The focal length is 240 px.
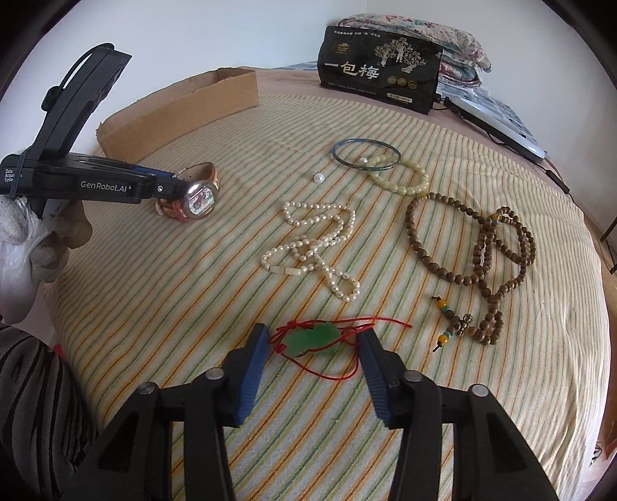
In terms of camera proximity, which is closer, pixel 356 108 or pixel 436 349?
pixel 436 349

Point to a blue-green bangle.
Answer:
[367,153]

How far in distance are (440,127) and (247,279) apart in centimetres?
35.1

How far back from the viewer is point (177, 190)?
0.155 metres

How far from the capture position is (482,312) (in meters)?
0.124

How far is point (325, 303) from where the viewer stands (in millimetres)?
132

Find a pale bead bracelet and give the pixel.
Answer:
(408, 182)

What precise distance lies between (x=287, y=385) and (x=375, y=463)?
0.061 metres

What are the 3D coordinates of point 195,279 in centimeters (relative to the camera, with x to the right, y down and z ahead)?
(-7.4, 0.7, 14.1)

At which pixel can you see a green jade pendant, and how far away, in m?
(314,337), 0.119 m

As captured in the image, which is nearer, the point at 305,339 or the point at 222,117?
the point at 305,339

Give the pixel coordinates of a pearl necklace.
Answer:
[320, 239]

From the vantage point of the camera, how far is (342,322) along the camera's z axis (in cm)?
12.5

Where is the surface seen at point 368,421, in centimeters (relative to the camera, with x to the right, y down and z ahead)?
(2.8, 7.5, 9.5)

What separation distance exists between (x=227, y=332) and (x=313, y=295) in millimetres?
53

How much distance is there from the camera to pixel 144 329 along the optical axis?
12.2cm

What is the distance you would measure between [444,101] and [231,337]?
0.596 meters

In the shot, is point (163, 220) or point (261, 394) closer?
point (261, 394)

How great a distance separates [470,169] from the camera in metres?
0.214

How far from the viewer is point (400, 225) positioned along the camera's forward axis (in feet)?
0.541

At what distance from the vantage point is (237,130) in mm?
261

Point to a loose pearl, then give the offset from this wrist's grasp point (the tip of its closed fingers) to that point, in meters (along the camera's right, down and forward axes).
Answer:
(318, 178), offset (0.006, -0.111, 0.058)
